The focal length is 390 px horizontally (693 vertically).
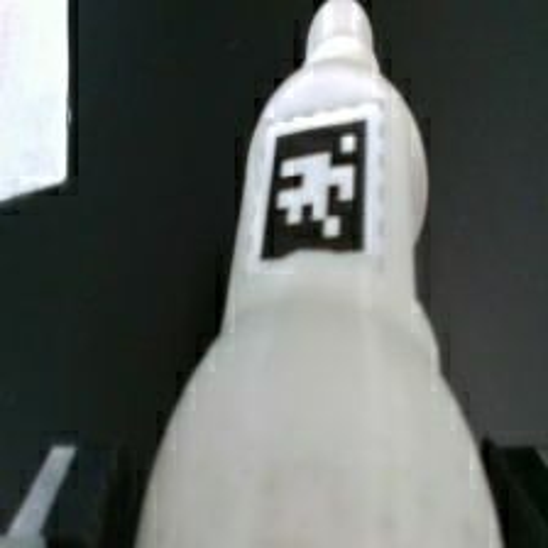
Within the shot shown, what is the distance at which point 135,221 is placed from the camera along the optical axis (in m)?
0.13

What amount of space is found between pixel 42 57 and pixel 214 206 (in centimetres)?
7.7

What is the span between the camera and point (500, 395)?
112 mm

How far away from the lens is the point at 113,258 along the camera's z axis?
0.12m

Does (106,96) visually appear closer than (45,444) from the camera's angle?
No

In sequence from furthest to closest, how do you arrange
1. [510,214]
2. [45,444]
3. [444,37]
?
[444,37] → [510,214] → [45,444]

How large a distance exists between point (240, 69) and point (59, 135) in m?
0.07

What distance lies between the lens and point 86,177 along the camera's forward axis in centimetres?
13.1

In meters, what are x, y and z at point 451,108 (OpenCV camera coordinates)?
(0.063, -0.033, 0.141)

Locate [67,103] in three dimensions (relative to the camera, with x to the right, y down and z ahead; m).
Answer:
(-0.076, -0.034, 0.140)

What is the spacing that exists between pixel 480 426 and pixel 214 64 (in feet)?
0.37

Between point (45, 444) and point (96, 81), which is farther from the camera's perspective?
point (96, 81)

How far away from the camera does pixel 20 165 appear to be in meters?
0.13

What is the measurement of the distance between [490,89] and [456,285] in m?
0.05

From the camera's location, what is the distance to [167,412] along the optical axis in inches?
4.31

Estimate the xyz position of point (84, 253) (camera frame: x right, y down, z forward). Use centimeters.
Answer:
(-6.2, -0.3, 12.4)

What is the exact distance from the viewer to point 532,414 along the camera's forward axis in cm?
11.0

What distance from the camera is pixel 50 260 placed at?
123 millimetres

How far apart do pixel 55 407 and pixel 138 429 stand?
2.4 centimetres

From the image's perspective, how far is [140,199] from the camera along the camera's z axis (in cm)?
12.9

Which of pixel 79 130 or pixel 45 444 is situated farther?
pixel 79 130

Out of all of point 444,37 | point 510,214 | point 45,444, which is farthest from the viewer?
point 444,37

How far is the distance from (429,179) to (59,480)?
0.386 feet
